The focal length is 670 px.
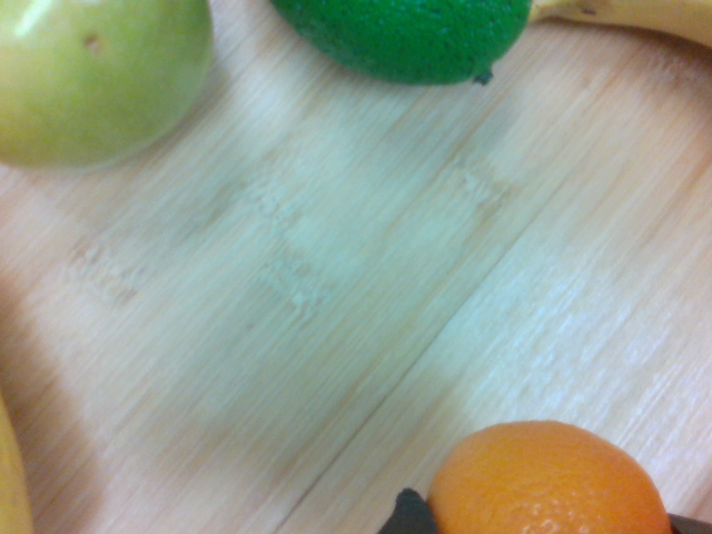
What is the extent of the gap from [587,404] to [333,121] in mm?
116

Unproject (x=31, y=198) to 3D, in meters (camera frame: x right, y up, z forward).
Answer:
(-0.093, 0.018, 0.194)

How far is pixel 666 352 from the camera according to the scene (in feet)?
0.693

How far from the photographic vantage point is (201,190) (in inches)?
7.92

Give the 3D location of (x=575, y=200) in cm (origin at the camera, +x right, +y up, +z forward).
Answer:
(6.9, 1.9, 21.5)

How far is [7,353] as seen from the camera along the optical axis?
0.615ft

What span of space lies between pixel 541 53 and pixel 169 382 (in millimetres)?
154

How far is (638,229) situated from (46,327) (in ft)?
0.590

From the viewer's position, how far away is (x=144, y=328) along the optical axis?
193 millimetres

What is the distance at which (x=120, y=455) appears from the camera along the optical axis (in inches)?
7.39

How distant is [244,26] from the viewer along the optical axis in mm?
210

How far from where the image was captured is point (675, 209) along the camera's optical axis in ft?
0.716

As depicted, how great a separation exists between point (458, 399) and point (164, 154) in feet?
0.375

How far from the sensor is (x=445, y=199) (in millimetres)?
210

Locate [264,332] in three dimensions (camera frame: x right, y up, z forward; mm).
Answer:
(-27, -21, 198)

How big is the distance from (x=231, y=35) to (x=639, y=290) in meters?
0.150

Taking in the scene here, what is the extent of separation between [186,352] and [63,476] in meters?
0.046

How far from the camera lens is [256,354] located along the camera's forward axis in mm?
196
